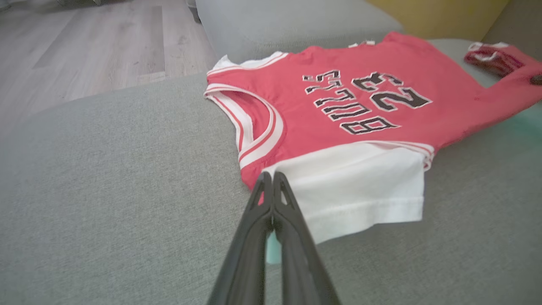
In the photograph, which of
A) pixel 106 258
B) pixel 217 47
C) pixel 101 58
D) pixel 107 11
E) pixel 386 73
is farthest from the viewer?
pixel 107 11

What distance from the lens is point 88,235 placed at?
0.170 metres

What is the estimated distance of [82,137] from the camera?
0.808 feet

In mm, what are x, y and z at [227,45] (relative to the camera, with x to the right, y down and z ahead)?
(-137, -370, 658)

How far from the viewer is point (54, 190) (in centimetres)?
19.8

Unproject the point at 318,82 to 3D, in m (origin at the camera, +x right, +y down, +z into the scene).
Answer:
(0.073, -0.120, 0.312)

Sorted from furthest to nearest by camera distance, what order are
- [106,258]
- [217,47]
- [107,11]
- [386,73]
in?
[107,11], [217,47], [386,73], [106,258]

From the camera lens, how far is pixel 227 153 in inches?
8.86

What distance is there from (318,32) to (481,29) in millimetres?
605

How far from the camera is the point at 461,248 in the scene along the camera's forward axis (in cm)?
16.7

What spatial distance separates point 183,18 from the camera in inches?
59.77

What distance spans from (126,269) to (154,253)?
0.022 m

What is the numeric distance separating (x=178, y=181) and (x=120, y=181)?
60 millimetres

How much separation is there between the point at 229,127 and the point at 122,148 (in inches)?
4.83

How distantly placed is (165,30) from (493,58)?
1.667 meters

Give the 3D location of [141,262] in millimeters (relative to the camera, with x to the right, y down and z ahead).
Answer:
(-100, 79, 158)

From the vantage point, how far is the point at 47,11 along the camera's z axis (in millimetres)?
1648

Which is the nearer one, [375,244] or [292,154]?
[375,244]

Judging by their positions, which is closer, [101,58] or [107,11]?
[101,58]

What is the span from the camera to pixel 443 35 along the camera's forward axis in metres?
0.636

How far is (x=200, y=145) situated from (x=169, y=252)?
11.5 cm

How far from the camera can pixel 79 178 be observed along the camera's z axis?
8.12 inches

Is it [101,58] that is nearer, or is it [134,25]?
[101,58]
